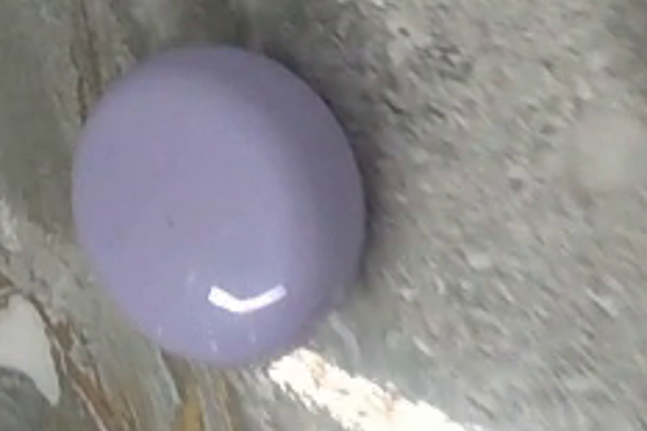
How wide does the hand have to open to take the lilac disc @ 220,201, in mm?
44
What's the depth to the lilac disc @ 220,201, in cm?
15.8
